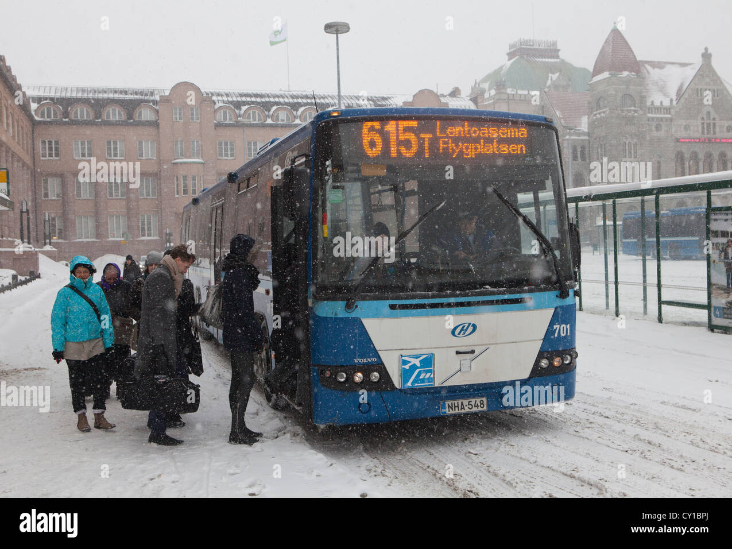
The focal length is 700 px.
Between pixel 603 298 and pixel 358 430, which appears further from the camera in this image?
pixel 603 298

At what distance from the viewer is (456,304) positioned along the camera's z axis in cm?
626

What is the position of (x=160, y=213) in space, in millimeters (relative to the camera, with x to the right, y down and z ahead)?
(-19674, -5854, 67257)

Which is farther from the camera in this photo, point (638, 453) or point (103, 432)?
point (103, 432)

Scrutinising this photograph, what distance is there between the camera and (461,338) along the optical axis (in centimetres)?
632

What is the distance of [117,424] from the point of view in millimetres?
7711

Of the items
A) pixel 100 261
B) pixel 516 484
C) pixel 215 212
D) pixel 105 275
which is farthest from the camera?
pixel 100 261

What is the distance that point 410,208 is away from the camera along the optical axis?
6.17 meters

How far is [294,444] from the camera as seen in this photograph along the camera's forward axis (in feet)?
22.0

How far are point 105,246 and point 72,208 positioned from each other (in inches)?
191

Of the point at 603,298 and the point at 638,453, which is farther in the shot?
the point at 603,298

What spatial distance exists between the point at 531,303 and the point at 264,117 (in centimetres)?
6585

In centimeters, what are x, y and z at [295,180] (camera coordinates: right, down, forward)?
(-64, -86, 640)

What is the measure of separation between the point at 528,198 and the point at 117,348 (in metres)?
5.27

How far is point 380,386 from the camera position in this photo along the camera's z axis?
619cm

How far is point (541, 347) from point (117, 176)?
215 ft

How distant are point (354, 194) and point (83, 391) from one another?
3563 mm

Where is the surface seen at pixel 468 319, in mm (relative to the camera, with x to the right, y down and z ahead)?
(921, 404, 6307)

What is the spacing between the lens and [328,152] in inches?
247

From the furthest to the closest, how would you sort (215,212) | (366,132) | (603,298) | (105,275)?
(603,298)
(215,212)
(105,275)
(366,132)

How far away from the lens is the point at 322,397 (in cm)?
623

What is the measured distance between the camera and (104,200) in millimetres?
66991
